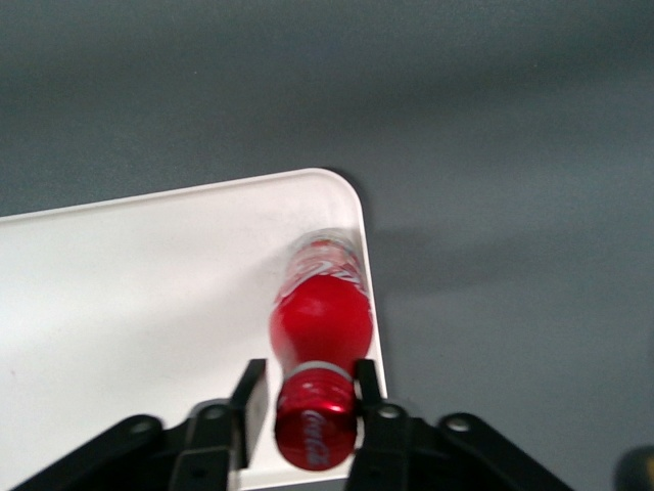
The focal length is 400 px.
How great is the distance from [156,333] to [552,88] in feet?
1.144

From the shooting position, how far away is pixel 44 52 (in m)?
0.264

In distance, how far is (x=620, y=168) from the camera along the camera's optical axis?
11.41 inches

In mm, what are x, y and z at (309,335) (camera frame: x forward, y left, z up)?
(161, 9, -36)

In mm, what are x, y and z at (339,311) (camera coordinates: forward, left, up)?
(173, -3, -29)

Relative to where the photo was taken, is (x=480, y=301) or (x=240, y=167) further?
(x=480, y=301)

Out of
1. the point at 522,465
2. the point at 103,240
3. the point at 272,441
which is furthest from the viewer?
the point at 272,441

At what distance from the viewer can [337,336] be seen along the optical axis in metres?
0.161

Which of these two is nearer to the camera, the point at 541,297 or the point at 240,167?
the point at 240,167

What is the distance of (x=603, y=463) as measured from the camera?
0.354 metres

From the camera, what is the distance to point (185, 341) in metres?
0.315

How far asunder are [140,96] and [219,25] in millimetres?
73

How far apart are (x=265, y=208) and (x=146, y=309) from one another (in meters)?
0.125

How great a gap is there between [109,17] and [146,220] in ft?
0.450

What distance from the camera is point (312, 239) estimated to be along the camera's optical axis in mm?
277

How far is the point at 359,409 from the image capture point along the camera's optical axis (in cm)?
12.7

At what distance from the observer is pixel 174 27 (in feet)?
0.858

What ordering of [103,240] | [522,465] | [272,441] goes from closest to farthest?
[522,465] → [103,240] → [272,441]

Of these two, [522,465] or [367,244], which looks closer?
[522,465]

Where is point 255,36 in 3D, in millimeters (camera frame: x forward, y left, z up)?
(264, 51, 141)

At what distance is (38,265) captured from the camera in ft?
0.978

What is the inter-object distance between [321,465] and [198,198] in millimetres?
217

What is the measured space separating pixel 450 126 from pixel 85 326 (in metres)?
0.320
